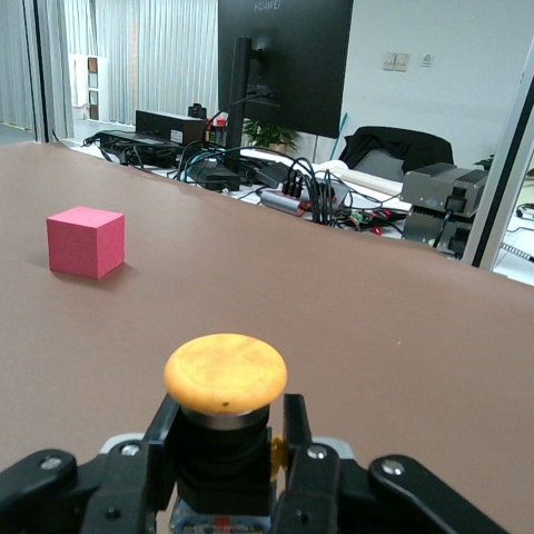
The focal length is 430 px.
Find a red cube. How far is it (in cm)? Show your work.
Location: (86, 236)
Edges: (48, 243), (124, 243)
Span in pixels = 124 - 48 = 76 px
True span ≈ 7.9 cm
Depth = focal length × true span / span in pixels = 430 × 7.9 / 76 = 44.7 cm
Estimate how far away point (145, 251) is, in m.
0.551
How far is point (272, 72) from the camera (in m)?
1.019
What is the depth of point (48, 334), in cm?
35.9
